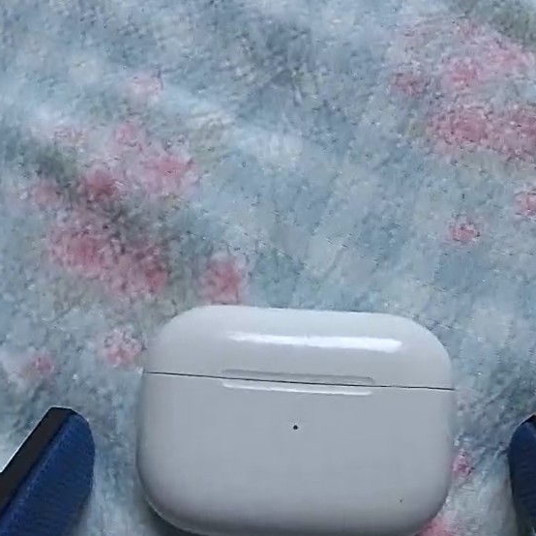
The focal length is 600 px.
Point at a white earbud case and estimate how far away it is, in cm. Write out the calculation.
Pixel: (280, 425)
Edge pixels: (138, 418), (453, 434)
Size in pixels = √((453 - 138)² + (434 - 418)²) = 315 px
True size ≈ 5.4 cm
Distance = focal length × true size / size in pixels = 600 × 5.4 / 315 = 10.3 cm
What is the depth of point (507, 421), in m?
0.109
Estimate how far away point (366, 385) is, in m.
0.098
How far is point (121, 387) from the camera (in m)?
0.110
